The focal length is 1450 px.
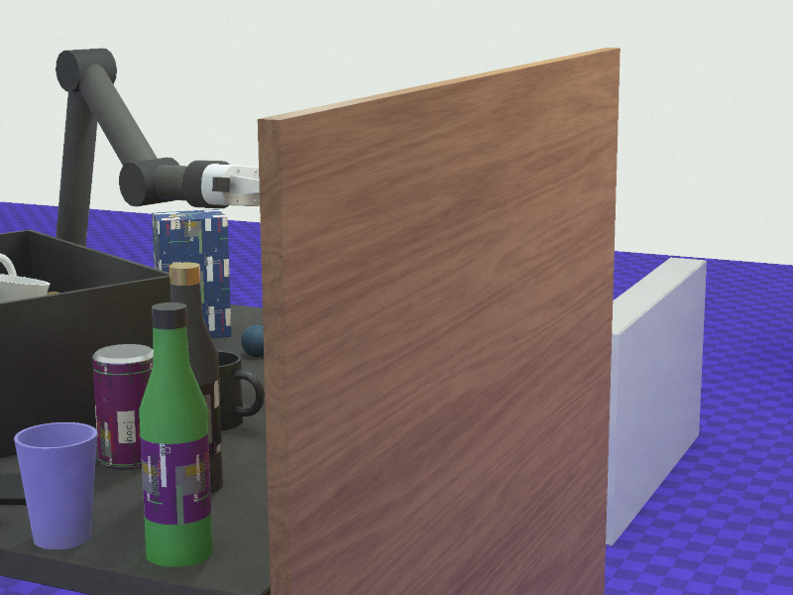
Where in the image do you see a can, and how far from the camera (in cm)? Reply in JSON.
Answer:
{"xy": [120, 403], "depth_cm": 150.9}

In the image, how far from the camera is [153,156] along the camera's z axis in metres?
1.816

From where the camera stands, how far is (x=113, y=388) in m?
1.506

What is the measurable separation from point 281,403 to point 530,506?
2.194ft

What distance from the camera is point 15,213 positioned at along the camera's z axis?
7.046m

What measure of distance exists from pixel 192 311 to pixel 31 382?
0.259m

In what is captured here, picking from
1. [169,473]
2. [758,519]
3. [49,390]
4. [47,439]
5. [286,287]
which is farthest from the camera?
[758,519]

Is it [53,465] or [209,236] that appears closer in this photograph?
[53,465]

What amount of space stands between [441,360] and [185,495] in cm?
30.9

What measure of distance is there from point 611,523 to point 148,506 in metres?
1.896

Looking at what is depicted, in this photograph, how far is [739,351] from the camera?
14.873ft

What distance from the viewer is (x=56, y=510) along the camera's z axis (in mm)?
1312

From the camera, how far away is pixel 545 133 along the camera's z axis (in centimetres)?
167.6

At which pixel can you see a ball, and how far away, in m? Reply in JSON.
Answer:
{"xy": [253, 341], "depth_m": 1.935}

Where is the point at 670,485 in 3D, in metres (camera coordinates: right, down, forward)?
(0.643, 0.441, 3.396)

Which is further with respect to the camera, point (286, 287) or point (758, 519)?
point (758, 519)

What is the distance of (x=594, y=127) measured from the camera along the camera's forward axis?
1849 millimetres

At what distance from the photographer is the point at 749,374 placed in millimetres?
4287

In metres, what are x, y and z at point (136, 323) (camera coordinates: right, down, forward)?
(-0.296, 0.030, 1.646)
